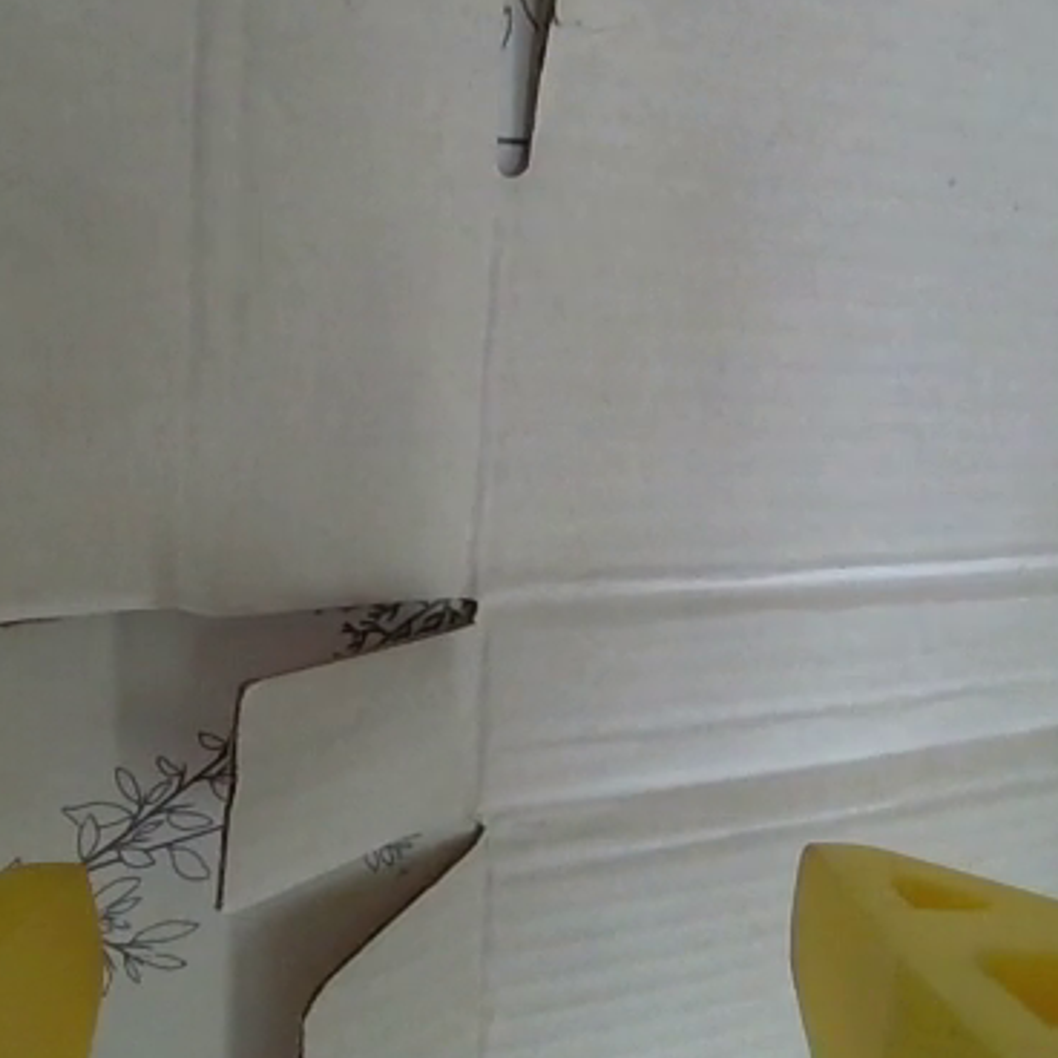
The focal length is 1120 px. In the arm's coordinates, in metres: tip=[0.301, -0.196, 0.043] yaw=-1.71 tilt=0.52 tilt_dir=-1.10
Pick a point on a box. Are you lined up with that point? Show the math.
Box: pixel (872, 294)
Where the gripper would land: (323, 782)
Error right in the image: about 0.073 m
Error up in the image: about 0.051 m
Image right, in the arm's axes = (cos(yaw), sin(yaw)) = (cos(-1.71), sin(-1.71)) = (-0.139, -0.990)
Image up, in the arm's axes = (-sin(yaw), cos(yaw)) = (0.990, -0.139)
Move = error right * image right + error up * image up = 0.073 * (-0.139, -0.990) + 0.051 * (0.990, -0.139) = (0.040, -0.079) m
New position = tip + move = (0.301, -0.196) + (0.040, -0.079) = (0.341, -0.275) m
Distance to move = sqrt(0.040^2 + (-0.079)^2) = 0.089 m
Lined up (within 0.02 m)? 0.089 >= 0.02, so no
